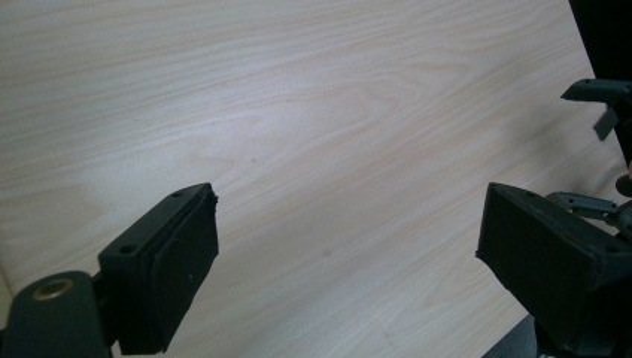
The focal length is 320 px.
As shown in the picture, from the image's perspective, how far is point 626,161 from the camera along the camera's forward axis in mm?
392

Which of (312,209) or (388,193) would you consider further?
(388,193)

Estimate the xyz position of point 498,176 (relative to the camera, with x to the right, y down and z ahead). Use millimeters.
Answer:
(175, -2, 310)

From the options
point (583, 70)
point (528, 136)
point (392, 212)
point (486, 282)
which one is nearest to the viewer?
point (392, 212)

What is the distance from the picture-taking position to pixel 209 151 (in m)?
0.21

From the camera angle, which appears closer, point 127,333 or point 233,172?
point 127,333

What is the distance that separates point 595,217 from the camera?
10.05 inches

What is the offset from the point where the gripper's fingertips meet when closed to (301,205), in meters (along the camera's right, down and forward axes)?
(-0.020, 0.011, 0.119)

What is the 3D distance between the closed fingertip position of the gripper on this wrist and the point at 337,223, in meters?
0.13

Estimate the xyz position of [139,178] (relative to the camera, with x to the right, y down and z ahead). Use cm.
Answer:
(-10.6, -0.1, 19.4)

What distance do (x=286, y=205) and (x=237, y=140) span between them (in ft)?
0.18

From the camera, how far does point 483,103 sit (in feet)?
1.02

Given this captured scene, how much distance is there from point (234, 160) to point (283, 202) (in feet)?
0.14

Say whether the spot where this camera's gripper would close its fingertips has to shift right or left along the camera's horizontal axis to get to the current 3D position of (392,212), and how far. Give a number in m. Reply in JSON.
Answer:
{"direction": "right", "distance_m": 0.052}

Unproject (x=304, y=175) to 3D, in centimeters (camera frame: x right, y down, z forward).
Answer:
(-0.8, -0.3, 23.5)

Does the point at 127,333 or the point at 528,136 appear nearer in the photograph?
the point at 127,333

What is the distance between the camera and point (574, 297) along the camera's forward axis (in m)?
0.07

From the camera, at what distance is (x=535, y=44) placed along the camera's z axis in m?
0.35

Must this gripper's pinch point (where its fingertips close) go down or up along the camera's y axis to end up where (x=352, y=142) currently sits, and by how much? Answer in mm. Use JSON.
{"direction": "up", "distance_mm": 36}

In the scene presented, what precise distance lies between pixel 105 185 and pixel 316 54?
169 mm

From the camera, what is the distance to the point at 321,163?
0.24 meters

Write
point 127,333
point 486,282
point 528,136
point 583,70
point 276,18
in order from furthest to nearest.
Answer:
point 583,70
point 528,136
point 486,282
point 276,18
point 127,333

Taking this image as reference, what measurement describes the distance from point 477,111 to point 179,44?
26.2 cm

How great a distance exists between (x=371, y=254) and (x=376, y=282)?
22 mm

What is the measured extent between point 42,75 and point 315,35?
0.575ft

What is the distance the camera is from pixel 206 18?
0.22 metres

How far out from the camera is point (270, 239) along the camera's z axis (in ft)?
0.73
